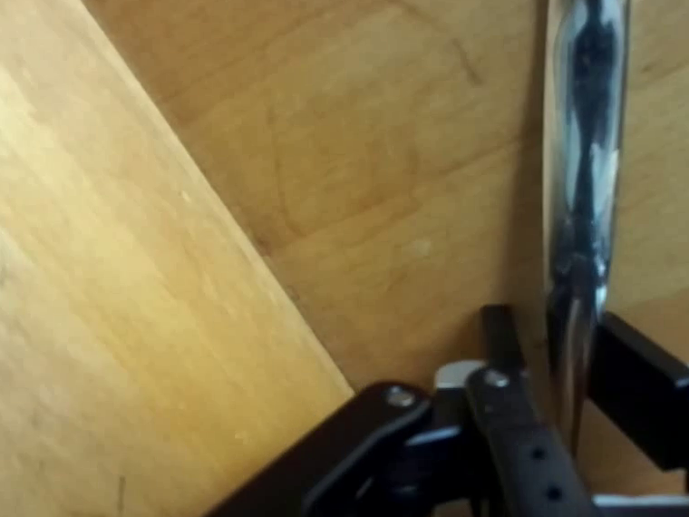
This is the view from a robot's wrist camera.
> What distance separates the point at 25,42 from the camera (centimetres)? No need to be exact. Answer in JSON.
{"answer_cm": 14}
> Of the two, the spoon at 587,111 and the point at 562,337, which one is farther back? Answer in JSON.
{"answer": "point at 562,337"}
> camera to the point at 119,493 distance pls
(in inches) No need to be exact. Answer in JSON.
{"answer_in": 5}
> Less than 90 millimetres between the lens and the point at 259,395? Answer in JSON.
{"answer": false}
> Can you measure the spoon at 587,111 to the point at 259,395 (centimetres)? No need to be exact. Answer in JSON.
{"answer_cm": 9}
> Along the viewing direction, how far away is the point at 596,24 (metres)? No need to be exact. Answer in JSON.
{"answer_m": 0.12}
